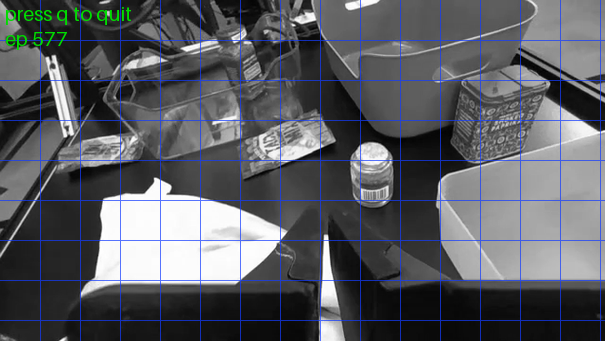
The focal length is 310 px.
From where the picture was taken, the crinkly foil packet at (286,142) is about 0.396 metres away.
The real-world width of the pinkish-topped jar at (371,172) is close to 0.040 metres.
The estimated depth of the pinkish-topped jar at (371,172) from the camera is 0.281 metres.
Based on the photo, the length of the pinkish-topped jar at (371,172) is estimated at 0.067 metres.
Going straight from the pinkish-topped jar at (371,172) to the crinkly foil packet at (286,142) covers 0.147 metres.
